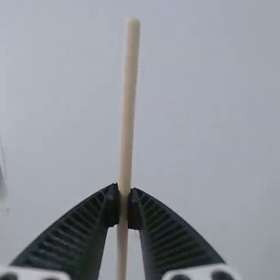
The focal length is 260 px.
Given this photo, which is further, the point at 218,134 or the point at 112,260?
the point at 112,260

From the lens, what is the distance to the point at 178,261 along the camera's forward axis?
0.081m

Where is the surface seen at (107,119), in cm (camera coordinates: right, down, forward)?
(-4.9, -3.1, 39.4)

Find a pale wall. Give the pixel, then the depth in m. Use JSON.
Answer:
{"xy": [229, 117], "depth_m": 0.316}

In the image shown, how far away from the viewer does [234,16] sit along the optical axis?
0.987 feet

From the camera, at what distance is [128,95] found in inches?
4.79

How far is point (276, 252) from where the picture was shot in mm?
309

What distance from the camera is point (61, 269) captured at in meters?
0.077

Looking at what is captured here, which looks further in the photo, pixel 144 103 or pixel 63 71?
pixel 63 71

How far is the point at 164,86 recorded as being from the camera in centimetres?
34.8

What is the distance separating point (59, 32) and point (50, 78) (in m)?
0.072

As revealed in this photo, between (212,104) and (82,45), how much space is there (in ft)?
0.711

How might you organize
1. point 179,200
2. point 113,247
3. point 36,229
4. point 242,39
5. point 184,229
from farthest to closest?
point 36,229 → point 113,247 → point 179,200 → point 242,39 → point 184,229

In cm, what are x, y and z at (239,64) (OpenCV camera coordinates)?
(11.5, -8.7, 30.5)

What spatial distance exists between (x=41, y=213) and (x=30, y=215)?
0.029m

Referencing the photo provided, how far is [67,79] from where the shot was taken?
1.378ft

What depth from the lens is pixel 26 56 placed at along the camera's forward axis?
453 millimetres

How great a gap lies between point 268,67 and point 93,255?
283 millimetres

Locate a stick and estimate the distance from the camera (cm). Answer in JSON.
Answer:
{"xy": [128, 87], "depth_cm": 12.1}
